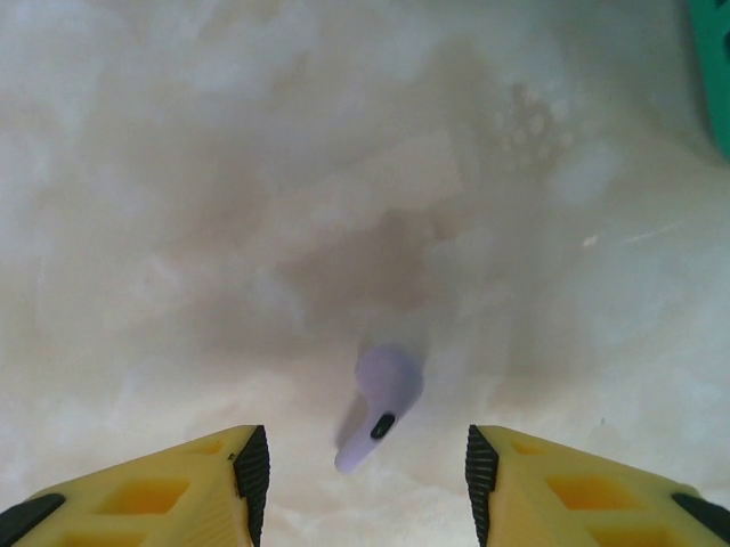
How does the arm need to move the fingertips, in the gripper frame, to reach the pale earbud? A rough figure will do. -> Travel 0 inches right, 0 inches up and 1 inch forward.
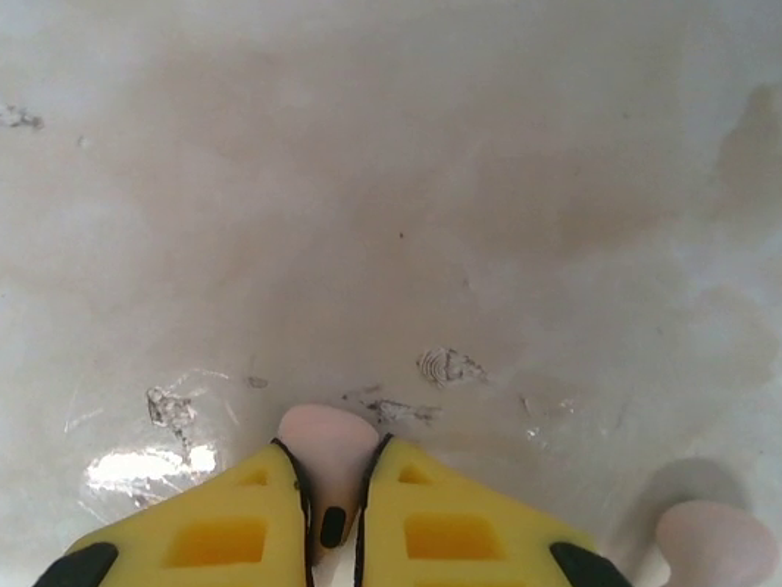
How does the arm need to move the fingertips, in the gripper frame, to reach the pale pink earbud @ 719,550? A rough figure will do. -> Travel 2 inches right, 0 inches down and 0 inches back.
